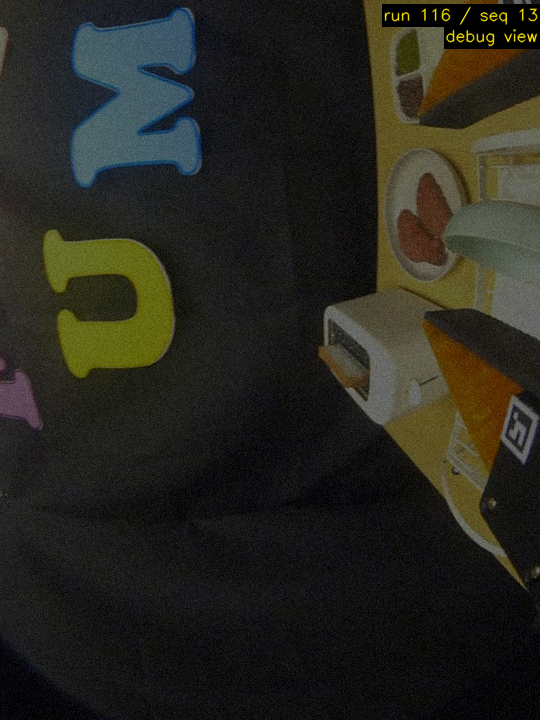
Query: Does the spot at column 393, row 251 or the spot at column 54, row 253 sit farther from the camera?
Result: the spot at column 54, row 253
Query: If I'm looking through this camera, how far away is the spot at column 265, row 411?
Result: about 85.0 cm
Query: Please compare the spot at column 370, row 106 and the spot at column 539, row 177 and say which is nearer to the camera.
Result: the spot at column 539, row 177
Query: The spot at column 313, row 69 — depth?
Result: about 56.2 cm
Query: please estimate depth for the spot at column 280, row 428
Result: about 87.7 cm
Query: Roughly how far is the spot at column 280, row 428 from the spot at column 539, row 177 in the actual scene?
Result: about 76.2 cm
